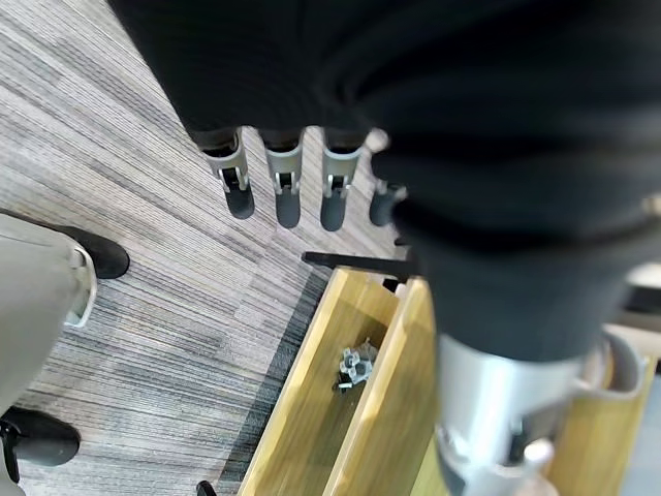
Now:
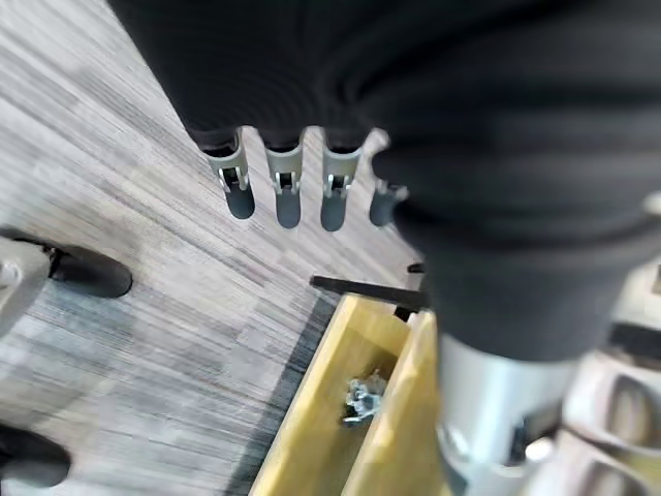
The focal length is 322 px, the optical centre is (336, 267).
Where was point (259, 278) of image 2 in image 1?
[253, 255]
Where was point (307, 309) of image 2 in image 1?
[300, 284]
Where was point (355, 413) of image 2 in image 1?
[349, 379]
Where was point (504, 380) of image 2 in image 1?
on the gripper
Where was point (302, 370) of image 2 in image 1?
[297, 343]
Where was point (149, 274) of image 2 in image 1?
[144, 254]
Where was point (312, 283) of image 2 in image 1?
[304, 259]
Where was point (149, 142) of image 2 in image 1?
[136, 118]
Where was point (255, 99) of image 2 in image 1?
on the gripper
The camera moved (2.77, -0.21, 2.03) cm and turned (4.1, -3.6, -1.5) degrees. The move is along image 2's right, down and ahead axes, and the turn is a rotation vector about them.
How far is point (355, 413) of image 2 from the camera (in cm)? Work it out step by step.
Match in image 1: (349, 379)
Lens distortion: small
With the camera's turn undone = (349, 379) rotated by (-4.1, 3.6, 1.5) degrees = (367, 407)
Shift in x = 367 - 355 = 12 px
Pixels from centre = 367 - 336 = 31 px
Depth = (focal length * move right - pixels from centre * move ahead) / shift = (322 * 2.77 - 31 * 2.03) / 12 = (891.94 - 62.93) / 12 = 829.01 / 12 = 69.1 cm
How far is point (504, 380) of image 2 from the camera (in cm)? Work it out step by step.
Match in image 1: it moves with the camera, so can't triangulate
Estimated depth ≈ 6.2 cm
